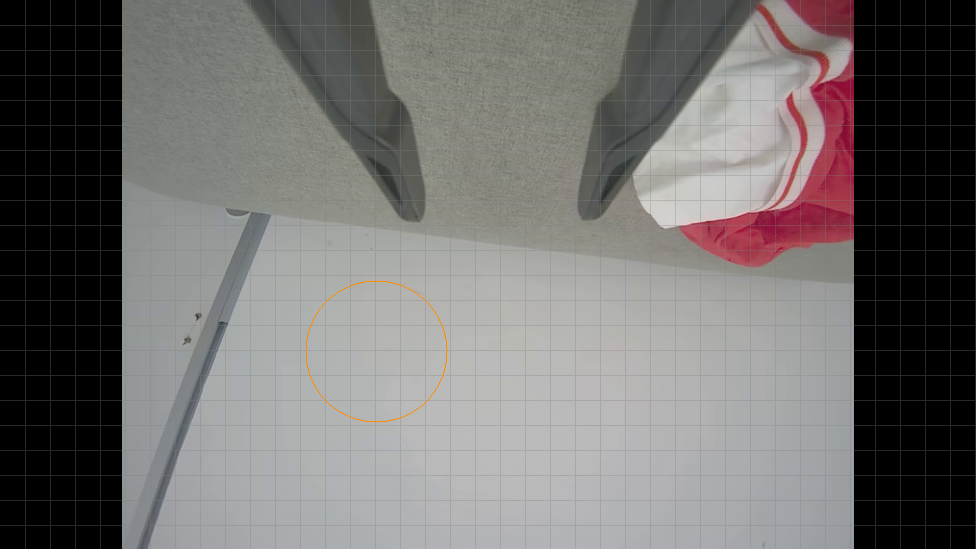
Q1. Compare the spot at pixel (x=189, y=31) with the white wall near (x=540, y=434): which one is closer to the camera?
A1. spot at pixel (x=189, y=31)

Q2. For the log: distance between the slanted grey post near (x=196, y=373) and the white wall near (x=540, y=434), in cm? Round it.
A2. 50

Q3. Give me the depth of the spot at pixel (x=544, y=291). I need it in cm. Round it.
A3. 61

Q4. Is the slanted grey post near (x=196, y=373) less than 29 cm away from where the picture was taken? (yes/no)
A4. No.

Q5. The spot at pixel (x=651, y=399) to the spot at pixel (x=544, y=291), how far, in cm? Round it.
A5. 23

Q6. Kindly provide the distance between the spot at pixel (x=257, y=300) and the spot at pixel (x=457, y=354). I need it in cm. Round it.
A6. 31

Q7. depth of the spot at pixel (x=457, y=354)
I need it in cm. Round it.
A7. 56

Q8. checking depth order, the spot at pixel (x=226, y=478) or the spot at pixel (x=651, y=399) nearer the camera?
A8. spot at pixel (x=226, y=478)

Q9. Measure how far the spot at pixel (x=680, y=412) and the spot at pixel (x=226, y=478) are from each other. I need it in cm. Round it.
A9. 61

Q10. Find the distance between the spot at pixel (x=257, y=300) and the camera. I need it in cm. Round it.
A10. 58

